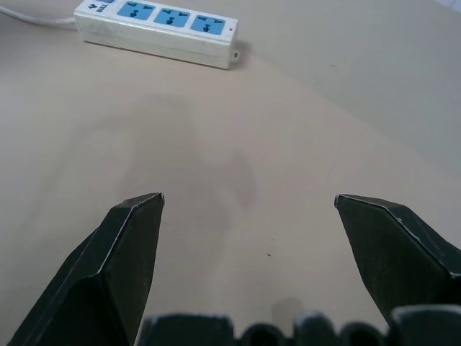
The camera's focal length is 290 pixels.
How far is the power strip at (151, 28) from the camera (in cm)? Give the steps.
True span ≈ 16.8 cm
Edges: (74, 13), (234, 44)
Apparent span = √((234 − 74)² + (44 − 13)²) = 163 px
Depth = focal length × true span ÷ apparent span = 290 × 16.8 ÷ 163 = 29.9 cm
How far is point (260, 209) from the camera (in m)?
0.233
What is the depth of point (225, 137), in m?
0.274
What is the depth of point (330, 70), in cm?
36.5
